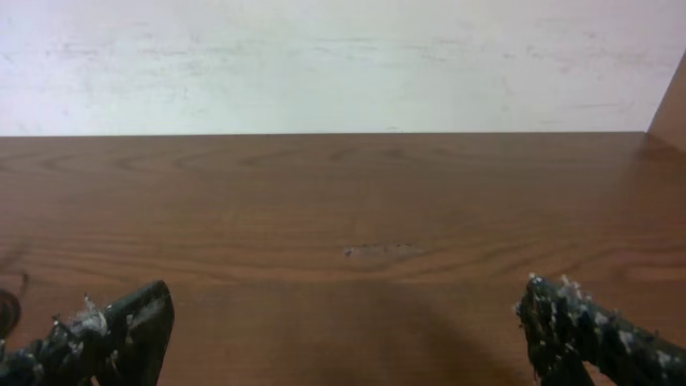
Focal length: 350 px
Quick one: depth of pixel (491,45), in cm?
54.6 centimeters.
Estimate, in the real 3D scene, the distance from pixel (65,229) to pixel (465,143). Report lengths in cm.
56.5 centimeters.
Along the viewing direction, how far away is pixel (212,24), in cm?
52.4 centimeters.
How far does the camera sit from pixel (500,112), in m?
0.602 meters.
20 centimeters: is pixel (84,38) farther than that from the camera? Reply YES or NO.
YES.
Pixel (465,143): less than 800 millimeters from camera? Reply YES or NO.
YES.
